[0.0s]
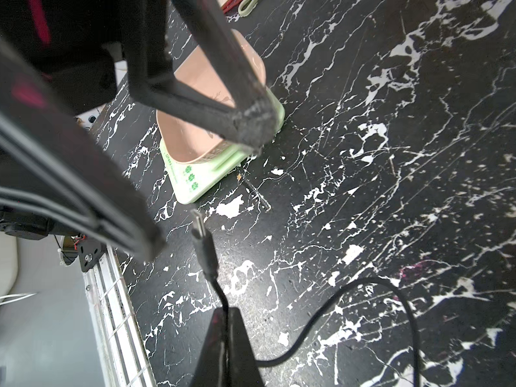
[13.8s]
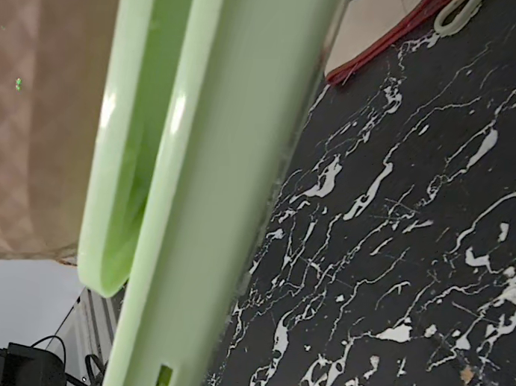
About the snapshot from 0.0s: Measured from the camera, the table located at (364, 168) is 23.2 cm away.
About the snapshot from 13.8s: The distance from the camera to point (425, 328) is 33.7 cm.
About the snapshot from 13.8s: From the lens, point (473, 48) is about 43.2 cm away.
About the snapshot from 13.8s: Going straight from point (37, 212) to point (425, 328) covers 28.6 cm.
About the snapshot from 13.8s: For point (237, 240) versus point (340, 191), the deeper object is point (340, 191).
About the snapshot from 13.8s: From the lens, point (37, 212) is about 10.3 cm away.
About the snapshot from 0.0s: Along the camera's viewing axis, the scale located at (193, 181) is 29.1 cm out.
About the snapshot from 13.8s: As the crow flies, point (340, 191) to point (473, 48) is 13.3 cm.
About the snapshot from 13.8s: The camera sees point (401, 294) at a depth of 36.0 cm.
